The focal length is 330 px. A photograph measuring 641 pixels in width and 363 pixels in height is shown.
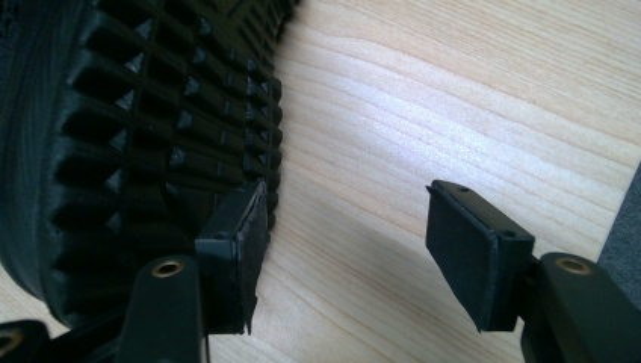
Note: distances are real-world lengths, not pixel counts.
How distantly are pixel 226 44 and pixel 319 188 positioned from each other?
6.9 centimetres

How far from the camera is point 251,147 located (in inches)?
4.85

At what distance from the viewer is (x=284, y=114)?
0.157 m

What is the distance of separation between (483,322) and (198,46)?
0.106m

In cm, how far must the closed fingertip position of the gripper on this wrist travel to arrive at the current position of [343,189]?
3.2

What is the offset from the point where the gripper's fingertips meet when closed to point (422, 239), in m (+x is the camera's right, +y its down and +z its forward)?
(0.033, 0.017, 0.022)

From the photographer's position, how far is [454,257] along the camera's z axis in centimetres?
8.5

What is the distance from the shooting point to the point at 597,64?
0.143 m

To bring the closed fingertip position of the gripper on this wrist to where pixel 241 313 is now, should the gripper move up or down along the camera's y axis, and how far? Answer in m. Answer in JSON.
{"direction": "down", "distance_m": 0.020}

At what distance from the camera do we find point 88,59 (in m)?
0.066

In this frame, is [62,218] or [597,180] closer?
[62,218]

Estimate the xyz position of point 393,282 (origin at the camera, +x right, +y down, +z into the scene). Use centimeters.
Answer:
(3.0, 4.1, 13.2)

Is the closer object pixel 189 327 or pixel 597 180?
pixel 189 327

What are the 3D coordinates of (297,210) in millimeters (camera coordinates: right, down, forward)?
(-10, 13, 144)

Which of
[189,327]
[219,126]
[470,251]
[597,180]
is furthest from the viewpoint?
[597,180]

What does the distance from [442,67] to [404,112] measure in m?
0.029

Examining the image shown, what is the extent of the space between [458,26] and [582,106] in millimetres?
64

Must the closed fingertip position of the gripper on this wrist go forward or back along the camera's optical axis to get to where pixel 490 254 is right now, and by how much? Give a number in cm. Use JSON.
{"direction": "back", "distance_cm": 4.4}

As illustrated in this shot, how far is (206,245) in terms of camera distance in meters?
0.063

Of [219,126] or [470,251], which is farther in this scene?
[219,126]

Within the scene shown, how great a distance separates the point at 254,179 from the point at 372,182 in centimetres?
5.1

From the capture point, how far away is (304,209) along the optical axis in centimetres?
14.4

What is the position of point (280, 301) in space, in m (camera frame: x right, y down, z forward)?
(-0.016, 0.050, 0.136)

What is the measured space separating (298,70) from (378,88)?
0.040 m

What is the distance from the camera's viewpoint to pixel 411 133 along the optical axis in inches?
5.75

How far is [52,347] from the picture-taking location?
0.163 ft

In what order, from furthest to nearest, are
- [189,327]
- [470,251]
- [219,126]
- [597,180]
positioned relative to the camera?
[597,180] > [219,126] > [470,251] > [189,327]
